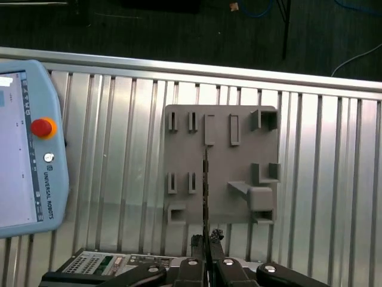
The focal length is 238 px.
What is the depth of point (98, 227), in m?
0.425
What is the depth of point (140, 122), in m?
0.436
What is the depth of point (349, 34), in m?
1.333
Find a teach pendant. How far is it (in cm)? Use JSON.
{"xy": [24, 150], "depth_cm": 39.7}
